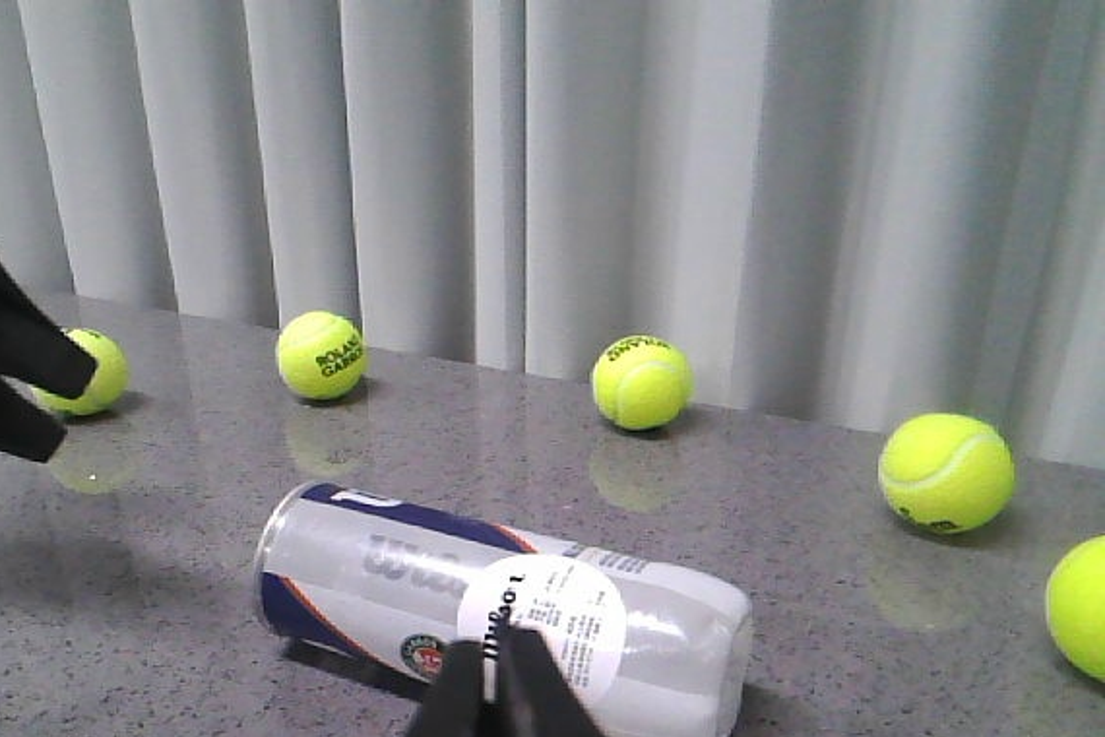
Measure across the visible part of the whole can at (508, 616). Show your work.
True size ≈ 21.5 cm
Edge pixels: (258, 545), (743, 684)
Apparent size = √((743 - 258)² + (684 - 545)²) = 505 px
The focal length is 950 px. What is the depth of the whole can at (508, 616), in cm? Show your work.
Distance from the camera = focal length · true size / apparent size = 950 · 21.5 / 505 = 40.4 cm
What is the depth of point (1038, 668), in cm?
43.7
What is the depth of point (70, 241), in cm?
102.2
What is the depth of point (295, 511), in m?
0.434
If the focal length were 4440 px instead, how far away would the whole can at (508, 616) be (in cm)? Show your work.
Distance from the camera = focal length · true size / apparent size = 4440 · 21.5 / 505 = 189.0 cm
